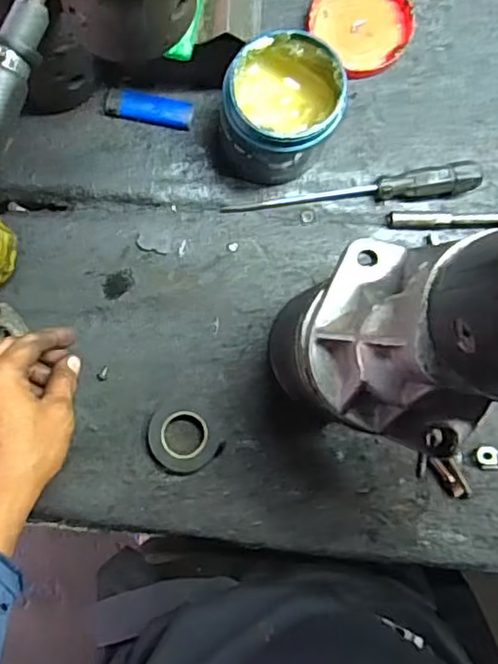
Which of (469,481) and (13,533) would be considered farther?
(469,481)

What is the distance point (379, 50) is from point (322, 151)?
0.350ft

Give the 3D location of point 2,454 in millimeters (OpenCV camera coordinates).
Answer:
(-167, 83, 396)

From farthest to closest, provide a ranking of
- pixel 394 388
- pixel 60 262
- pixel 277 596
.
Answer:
pixel 60 262 → pixel 277 596 → pixel 394 388

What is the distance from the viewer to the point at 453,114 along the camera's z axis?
0.576m

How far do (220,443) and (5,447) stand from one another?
0.196 m

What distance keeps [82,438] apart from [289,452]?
0.591ft

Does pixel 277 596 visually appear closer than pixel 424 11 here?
Yes

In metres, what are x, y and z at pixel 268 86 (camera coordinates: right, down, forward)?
(0.013, -0.196, 0.485)

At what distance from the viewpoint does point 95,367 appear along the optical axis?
0.534 metres

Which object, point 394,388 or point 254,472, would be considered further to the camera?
point 254,472

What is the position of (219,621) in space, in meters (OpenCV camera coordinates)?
(-0.021, 0.178, 0.391)

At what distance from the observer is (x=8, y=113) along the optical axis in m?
0.302

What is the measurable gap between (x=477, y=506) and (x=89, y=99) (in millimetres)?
486

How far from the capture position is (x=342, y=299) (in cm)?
39.7

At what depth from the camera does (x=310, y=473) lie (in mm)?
543

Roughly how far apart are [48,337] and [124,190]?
162 mm

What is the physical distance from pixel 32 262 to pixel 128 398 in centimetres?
15.3

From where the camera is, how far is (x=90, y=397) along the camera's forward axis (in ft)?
1.748

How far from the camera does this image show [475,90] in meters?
0.581

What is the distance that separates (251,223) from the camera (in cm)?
54.8

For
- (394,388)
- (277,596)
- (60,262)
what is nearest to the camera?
(394,388)

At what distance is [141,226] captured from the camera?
1.762 feet
